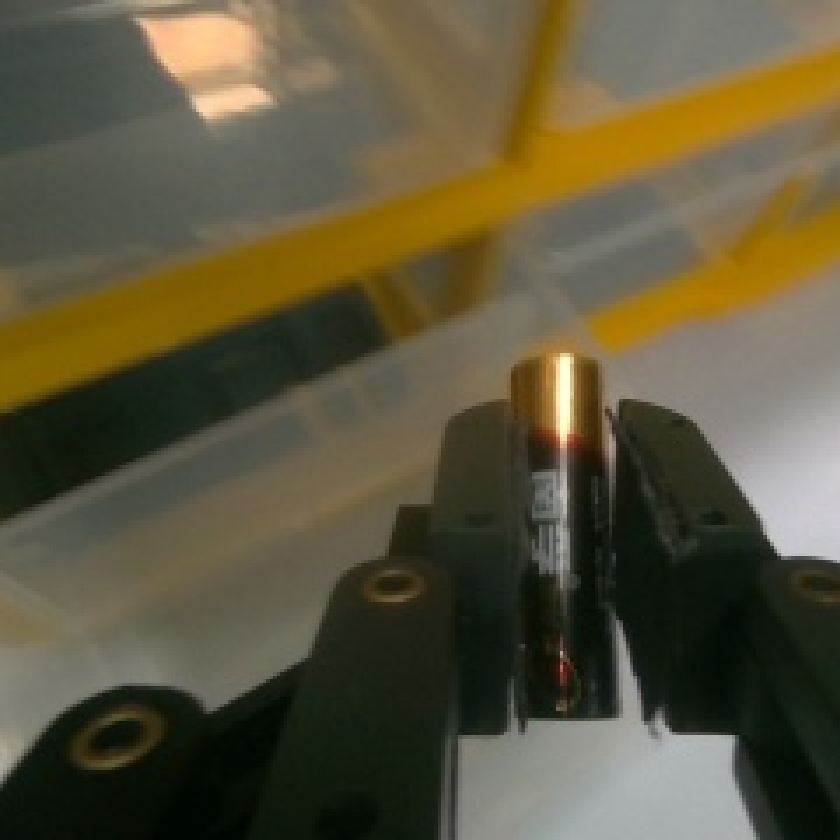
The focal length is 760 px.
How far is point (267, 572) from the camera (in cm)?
21.9
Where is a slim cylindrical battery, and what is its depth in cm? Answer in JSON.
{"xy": [568, 673], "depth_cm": 8.6}
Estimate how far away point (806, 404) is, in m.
0.285
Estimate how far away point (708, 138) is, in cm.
17.2
